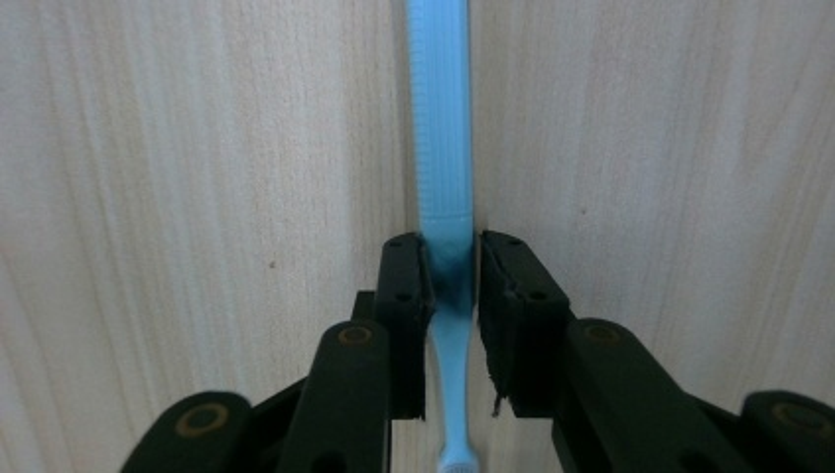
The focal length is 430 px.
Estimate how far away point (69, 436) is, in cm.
12.5
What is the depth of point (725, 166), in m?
0.106
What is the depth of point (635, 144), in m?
0.104
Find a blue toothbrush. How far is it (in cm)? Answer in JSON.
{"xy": [440, 129], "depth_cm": 8.4}
